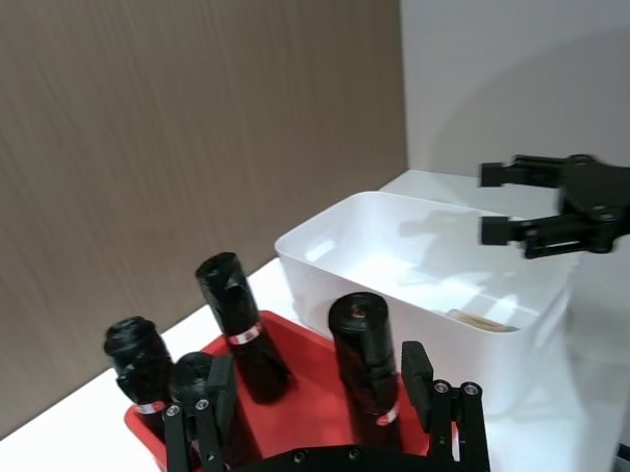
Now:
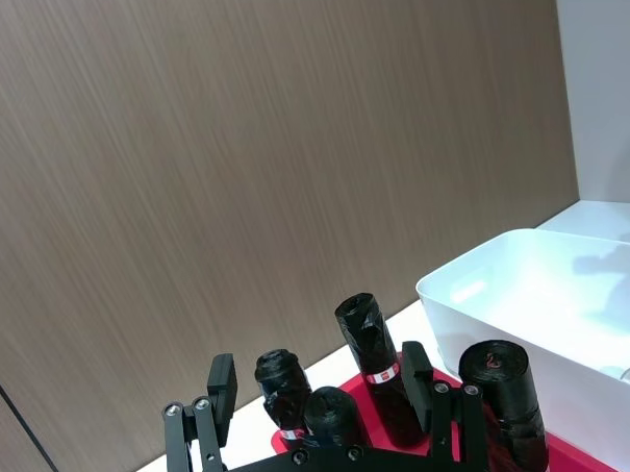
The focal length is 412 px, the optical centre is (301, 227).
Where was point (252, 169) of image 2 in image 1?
[92, 111]
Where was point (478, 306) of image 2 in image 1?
[330, 263]
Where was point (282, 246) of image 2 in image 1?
[130, 203]
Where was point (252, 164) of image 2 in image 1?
[92, 105]
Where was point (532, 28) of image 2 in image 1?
[382, 4]
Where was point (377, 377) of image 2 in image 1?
[240, 338]
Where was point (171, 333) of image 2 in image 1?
out of view
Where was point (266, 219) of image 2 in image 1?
[110, 172]
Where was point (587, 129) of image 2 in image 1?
[419, 106]
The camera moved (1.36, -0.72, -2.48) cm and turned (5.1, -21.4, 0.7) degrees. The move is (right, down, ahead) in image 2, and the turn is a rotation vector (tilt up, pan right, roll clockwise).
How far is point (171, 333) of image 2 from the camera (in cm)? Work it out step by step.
Same point in image 1: out of view, so can't triangulate
Estimated depth ≈ 51.7 cm
